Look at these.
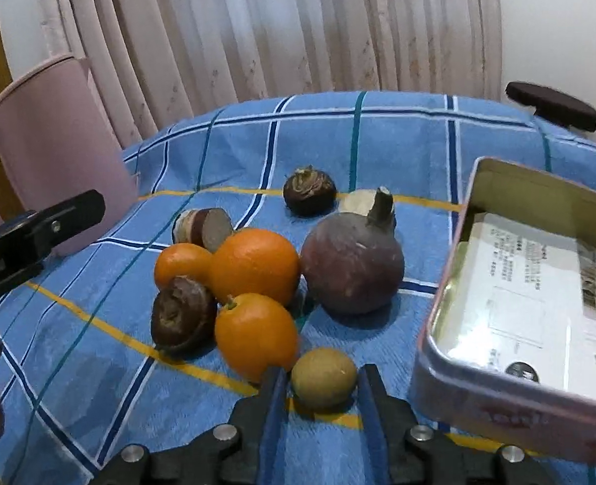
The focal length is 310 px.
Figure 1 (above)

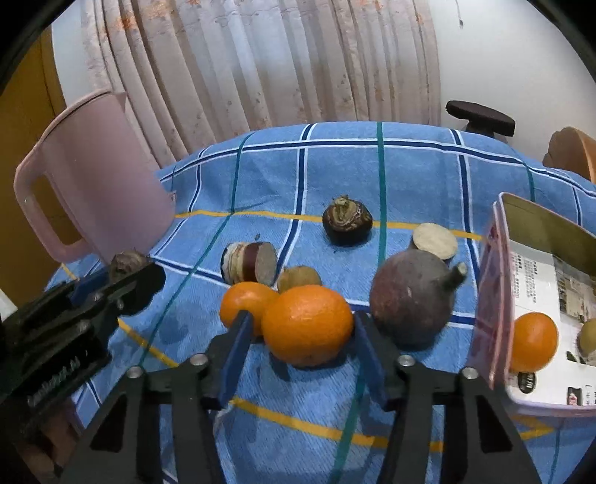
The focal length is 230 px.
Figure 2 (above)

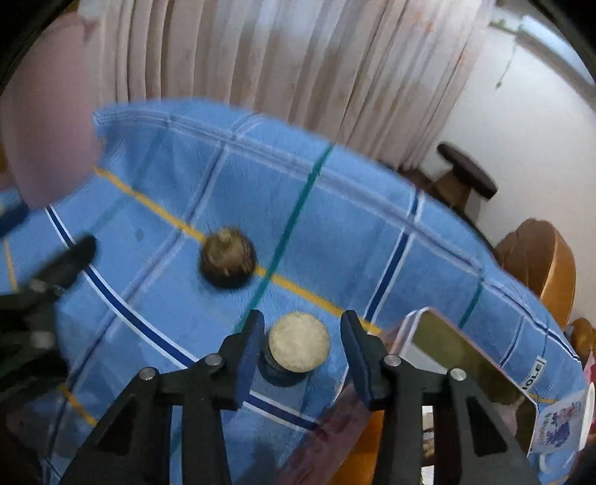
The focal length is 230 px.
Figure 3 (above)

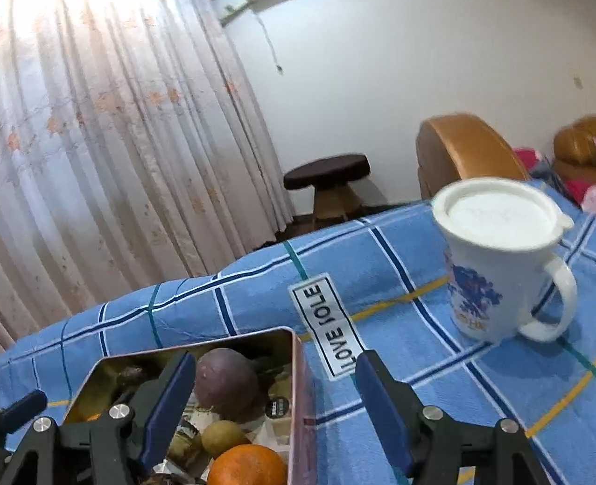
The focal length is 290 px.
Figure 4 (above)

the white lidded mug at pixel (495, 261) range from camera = 5 inches
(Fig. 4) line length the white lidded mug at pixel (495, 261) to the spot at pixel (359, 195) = 92 inches
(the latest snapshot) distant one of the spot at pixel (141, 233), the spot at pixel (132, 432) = The spot at pixel (141, 233)
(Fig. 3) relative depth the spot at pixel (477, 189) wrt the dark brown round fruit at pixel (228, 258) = 45 inches
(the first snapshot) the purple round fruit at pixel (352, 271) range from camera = 5 inches
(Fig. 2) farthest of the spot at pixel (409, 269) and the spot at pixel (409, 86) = The spot at pixel (409, 86)
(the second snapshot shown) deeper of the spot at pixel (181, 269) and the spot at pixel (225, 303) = The spot at pixel (181, 269)
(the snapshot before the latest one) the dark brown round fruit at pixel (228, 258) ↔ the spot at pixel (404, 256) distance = 5 inches
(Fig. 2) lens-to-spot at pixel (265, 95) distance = 33 inches
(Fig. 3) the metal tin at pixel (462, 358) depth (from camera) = 5 inches
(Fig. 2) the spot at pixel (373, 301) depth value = 4 inches
